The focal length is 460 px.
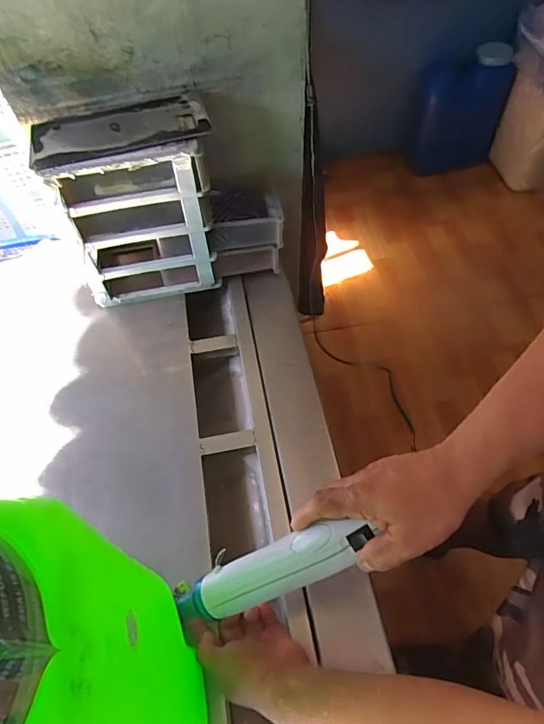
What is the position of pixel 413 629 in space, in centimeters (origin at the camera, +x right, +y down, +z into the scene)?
(35.9, 68.2, 116.5)

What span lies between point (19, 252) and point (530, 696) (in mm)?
1067

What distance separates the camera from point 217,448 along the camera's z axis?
65.3cm

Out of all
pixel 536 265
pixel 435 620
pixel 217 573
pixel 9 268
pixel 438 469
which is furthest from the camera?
pixel 536 265

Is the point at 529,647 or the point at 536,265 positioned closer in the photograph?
the point at 529,647

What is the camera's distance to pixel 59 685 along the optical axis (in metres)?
0.196

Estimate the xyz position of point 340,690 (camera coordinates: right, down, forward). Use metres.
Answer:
(0.051, 0.246, 0.343)

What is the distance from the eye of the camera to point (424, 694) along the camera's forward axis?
30.7 cm

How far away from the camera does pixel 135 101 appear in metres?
0.704

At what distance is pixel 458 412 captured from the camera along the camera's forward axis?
1370 mm

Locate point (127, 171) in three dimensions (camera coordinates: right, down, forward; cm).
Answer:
(-19.6, -25.9, 62.2)

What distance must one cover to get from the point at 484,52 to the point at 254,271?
5.720 feet

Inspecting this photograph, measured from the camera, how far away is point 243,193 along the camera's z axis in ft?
2.737

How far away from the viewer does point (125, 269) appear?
2.486 ft

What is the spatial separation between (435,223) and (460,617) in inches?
55.73

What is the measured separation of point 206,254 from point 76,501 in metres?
0.423

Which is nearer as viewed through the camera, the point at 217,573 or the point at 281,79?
the point at 217,573

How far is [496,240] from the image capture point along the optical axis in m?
1.805

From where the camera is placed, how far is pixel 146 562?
557 mm

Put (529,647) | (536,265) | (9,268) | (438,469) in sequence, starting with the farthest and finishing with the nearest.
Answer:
1. (536,265)
2. (9,268)
3. (529,647)
4. (438,469)

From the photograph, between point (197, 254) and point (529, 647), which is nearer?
point (529, 647)

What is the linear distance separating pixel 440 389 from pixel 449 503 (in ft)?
3.673

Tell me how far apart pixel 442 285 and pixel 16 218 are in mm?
1381
